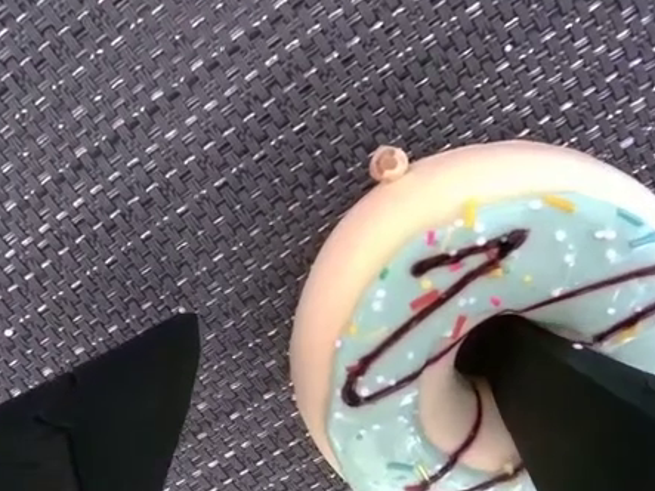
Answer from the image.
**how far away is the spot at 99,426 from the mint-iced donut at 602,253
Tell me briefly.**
84 mm

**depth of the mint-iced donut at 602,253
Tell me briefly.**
The depth is 85 mm.

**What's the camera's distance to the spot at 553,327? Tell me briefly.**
Roughly 90 mm from the viewpoint.

